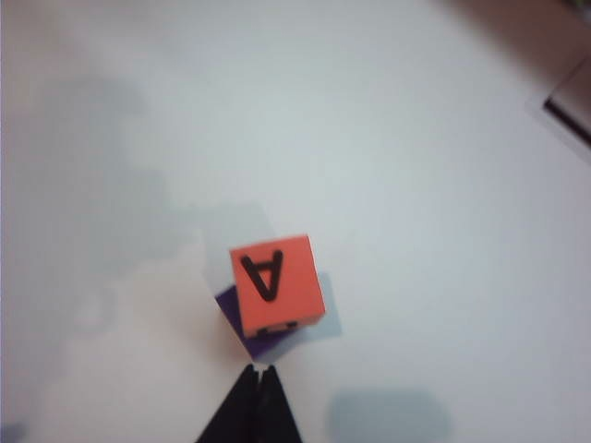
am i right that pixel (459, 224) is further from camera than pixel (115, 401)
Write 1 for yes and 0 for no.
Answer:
1
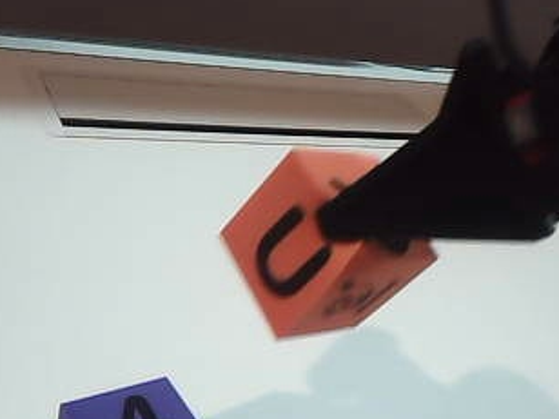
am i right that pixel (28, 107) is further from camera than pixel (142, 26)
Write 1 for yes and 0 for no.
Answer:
0
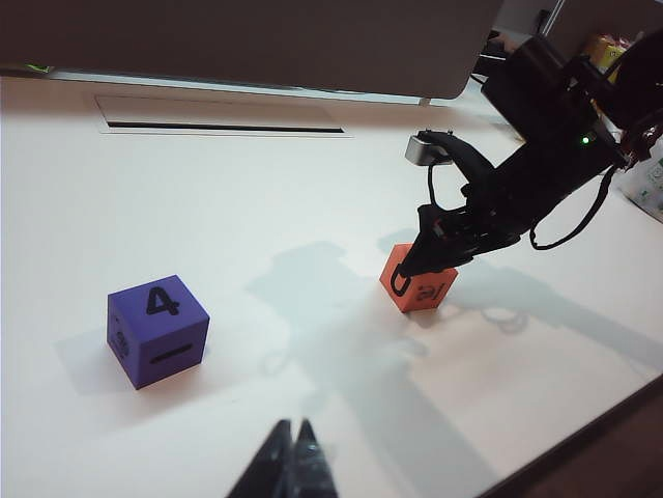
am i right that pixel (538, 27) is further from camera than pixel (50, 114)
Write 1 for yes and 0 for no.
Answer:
1
